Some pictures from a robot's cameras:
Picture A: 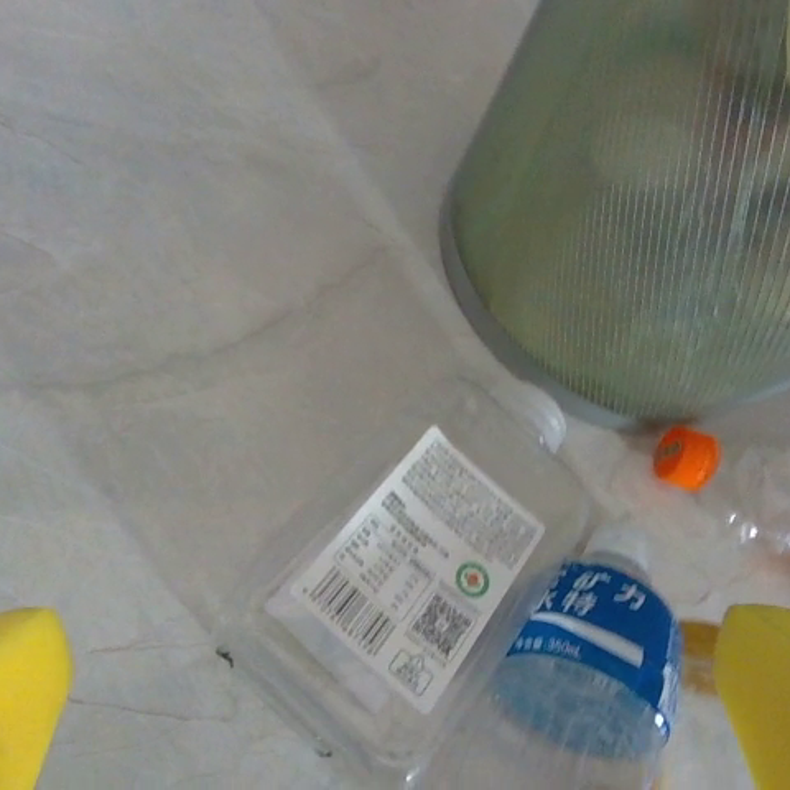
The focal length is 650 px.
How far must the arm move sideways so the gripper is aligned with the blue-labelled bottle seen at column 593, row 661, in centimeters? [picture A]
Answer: Right: 7.1 cm.
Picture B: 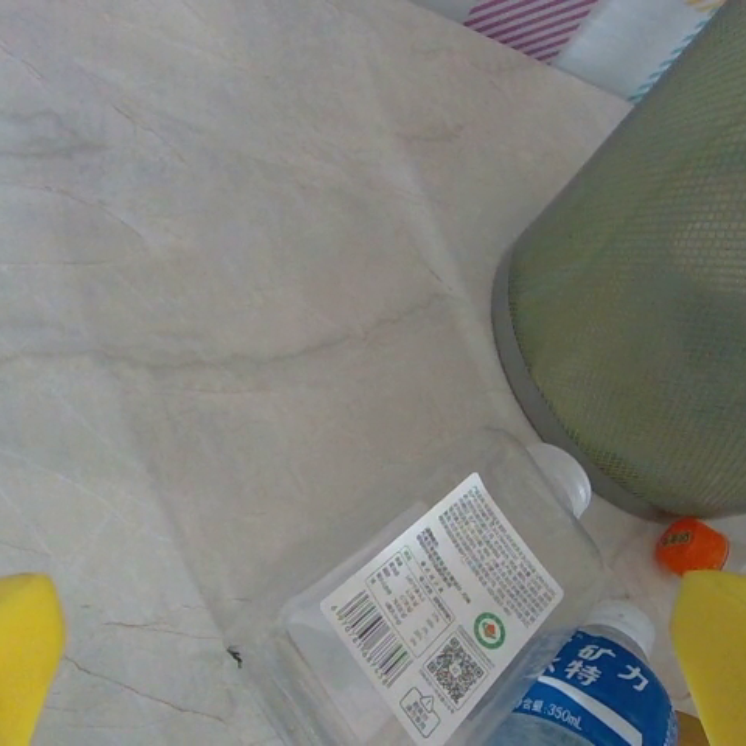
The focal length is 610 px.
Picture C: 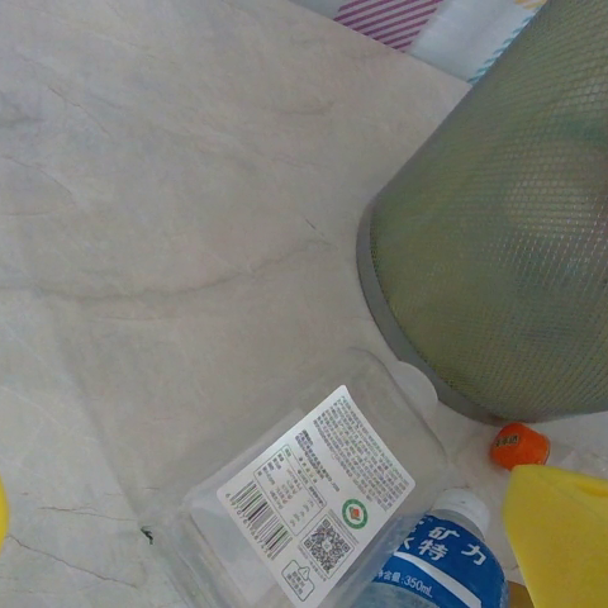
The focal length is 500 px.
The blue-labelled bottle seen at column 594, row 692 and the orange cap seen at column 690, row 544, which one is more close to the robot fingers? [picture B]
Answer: The blue-labelled bottle.
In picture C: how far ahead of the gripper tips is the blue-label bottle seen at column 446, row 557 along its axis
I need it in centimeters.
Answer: 8.3 cm.
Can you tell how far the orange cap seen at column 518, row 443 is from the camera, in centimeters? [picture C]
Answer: 31.0 cm.
